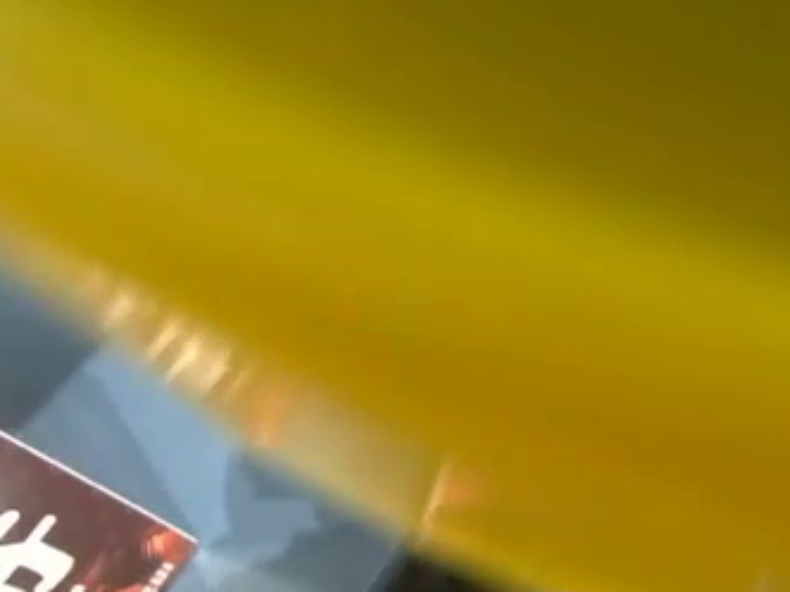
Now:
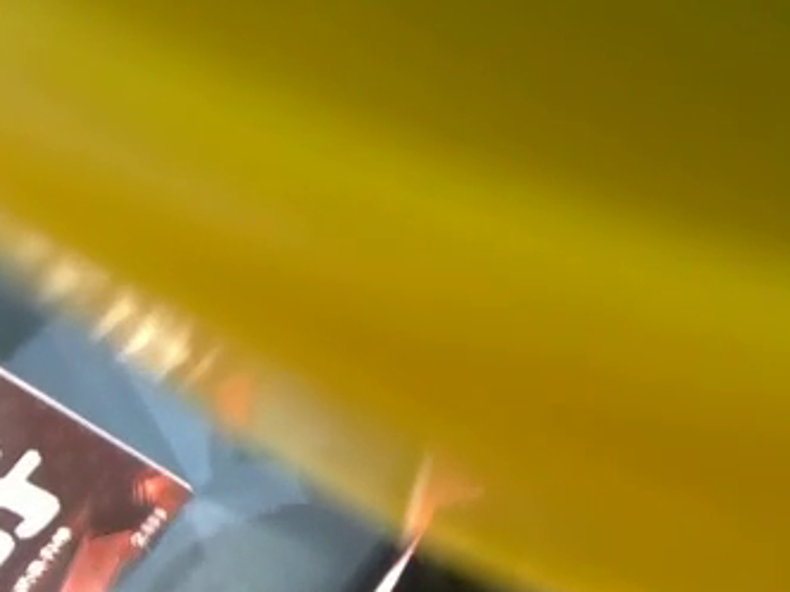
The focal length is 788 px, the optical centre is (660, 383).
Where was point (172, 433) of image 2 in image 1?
[177, 490]
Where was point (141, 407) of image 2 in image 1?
[148, 466]
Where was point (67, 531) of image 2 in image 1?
[81, 586]
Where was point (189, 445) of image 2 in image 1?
[195, 499]
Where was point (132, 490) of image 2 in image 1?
[141, 546]
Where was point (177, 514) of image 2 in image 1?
[183, 567]
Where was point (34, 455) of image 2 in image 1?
[51, 518]
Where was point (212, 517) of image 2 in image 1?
[217, 567]
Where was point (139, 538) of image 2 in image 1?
[148, 590]
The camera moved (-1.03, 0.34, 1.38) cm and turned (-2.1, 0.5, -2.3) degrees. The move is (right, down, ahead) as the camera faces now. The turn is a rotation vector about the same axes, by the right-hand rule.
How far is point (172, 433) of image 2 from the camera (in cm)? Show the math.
In image 1: (177, 490)
Lens distortion: small
Corrected for the turn = (177, 490) rotated by (2.1, -0.5, 2.3) degrees = (166, 442)
Disparity in y = 442 − 433 = 9 px, too small to triangulate
Depth by eye ≈ 23.2 cm
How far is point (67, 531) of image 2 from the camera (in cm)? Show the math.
In image 1: (81, 586)
Lens distortion: small
Corrected for the turn = (81, 586) rotated by (2.1, -0.5, 2.3) degrees = (68, 533)
Disparity in y = 533 − 531 = 2 px, too small to triangulate
Depth by eye ≈ 18.1 cm
